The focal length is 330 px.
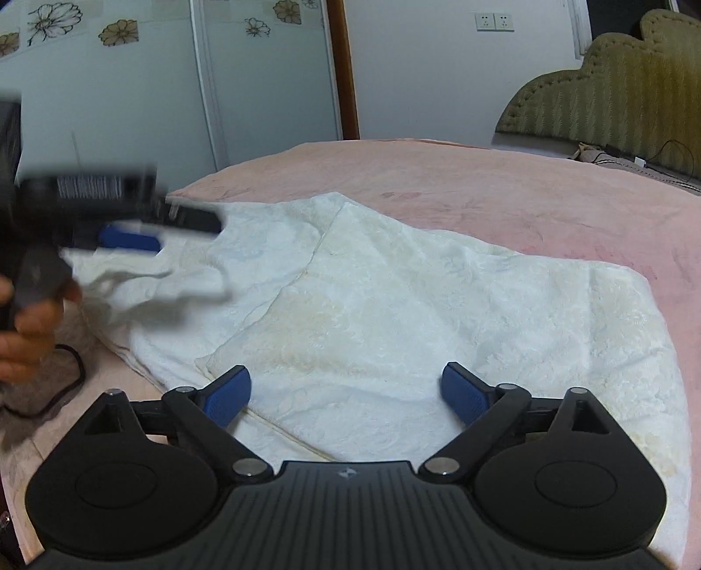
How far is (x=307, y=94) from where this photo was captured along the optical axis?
1359 millimetres

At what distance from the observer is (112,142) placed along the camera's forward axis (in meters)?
0.71

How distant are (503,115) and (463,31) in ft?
1.49

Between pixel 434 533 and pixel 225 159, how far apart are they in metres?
1.27

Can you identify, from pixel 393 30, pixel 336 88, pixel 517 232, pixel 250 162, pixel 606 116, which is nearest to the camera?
pixel 517 232

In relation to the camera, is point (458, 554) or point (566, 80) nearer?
point (458, 554)

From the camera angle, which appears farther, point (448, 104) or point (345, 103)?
point (345, 103)

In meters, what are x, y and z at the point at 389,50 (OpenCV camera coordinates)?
(0.198, -1.235, 1.314)

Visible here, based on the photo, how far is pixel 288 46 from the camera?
1.16 meters

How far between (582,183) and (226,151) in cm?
114.1

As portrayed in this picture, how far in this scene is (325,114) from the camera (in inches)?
58.98

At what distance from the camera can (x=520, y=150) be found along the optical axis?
4.085 feet

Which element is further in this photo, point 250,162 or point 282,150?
point 282,150

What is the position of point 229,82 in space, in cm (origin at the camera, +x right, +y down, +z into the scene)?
(-46.1, -80.6, 99.3)

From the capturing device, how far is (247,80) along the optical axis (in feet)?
3.47

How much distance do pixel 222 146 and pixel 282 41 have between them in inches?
24.33

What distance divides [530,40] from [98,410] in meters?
1.67

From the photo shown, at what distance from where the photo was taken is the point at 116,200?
132 millimetres

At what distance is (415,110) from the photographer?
1438 mm

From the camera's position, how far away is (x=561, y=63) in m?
0.92

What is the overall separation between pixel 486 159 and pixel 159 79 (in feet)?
3.33

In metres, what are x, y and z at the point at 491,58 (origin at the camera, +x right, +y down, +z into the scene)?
(0.636, -1.059, 1.088)

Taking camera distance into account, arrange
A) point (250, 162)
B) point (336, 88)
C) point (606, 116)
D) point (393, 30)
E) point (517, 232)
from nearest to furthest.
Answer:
point (517, 232)
point (250, 162)
point (606, 116)
point (393, 30)
point (336, 88)
